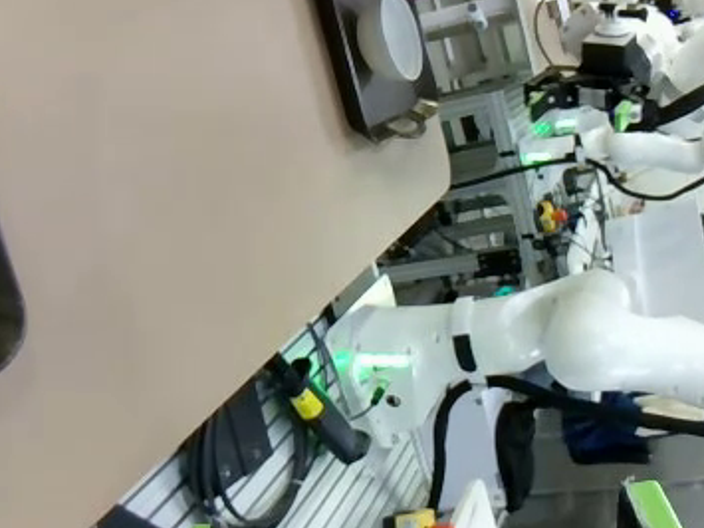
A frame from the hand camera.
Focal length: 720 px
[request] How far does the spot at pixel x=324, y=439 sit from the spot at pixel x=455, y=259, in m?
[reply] 1.849 m
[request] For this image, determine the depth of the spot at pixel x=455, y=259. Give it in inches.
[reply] 105.4 in.
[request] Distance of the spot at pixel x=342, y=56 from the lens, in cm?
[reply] 76.7 cm, roughly.
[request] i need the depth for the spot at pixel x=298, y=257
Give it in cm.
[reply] Maybe 67.0 cm.
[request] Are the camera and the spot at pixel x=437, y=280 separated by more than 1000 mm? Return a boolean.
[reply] True
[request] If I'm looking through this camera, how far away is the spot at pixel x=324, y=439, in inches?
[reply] Its depth is about 35.1 in.
